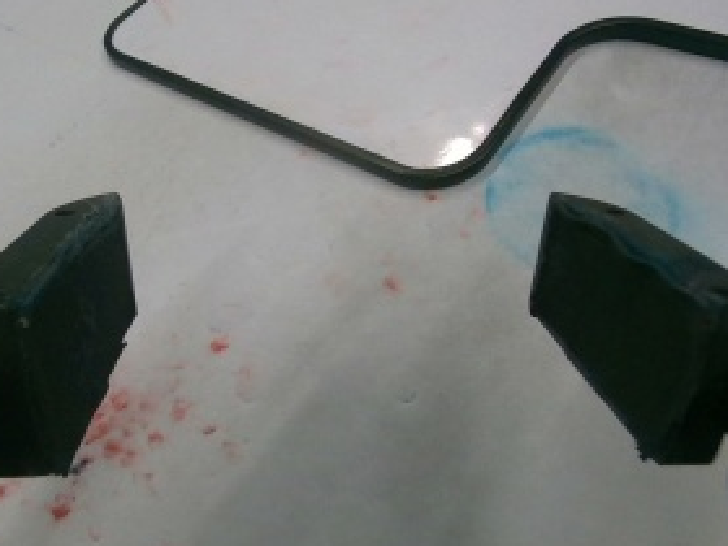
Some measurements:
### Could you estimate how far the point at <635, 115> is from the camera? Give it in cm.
16.3 cm

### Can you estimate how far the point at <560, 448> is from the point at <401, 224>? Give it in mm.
66 mm

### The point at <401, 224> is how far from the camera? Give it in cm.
15.3 cm

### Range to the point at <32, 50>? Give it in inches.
8.6 in

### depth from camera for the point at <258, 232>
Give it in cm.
15.6 cm

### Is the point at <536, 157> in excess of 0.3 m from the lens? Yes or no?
no

